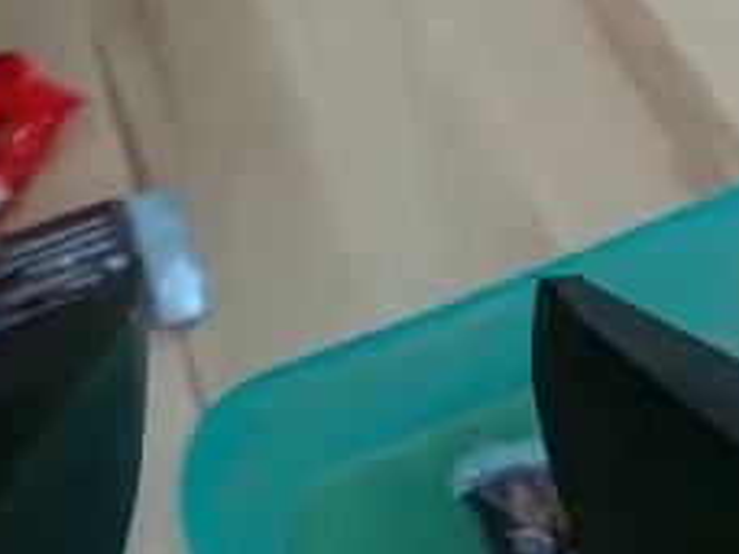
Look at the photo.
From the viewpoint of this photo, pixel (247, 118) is 9.9 in away.
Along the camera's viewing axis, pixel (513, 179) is 9.7 in out.
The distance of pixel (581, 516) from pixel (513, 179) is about 6.1 in.
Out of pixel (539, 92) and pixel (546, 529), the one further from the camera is pixel (539, 92).
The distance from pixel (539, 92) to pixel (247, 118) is 2.8 in.
